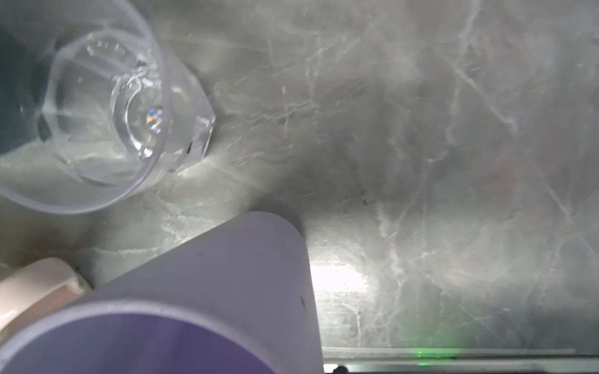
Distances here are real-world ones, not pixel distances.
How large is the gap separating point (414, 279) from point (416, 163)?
0.078m

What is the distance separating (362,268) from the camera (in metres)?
0.218

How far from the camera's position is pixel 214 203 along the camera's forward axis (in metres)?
0.217

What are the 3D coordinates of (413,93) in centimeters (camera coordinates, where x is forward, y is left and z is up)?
(20.6, -7.6, 5.8)

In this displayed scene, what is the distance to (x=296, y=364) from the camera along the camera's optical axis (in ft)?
0.230

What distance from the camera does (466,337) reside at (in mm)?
220

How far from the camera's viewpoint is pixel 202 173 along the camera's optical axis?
215 millimetres

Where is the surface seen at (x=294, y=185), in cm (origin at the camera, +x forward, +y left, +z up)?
(21.4, 0.2, 0.0)

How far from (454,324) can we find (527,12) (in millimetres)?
207

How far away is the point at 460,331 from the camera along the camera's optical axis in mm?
220

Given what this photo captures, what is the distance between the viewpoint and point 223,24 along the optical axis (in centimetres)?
20.6

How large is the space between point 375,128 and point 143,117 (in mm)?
151

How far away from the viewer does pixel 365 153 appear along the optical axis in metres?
0.210

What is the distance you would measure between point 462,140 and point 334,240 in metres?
0.108

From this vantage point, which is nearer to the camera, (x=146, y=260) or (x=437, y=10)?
(x=437, y=10)

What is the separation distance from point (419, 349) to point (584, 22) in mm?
238

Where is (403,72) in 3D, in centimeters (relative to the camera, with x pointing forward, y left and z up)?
(20.5, -6.9, 7.0)

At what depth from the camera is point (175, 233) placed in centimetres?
22.0

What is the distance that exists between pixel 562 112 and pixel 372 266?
16.3 cm
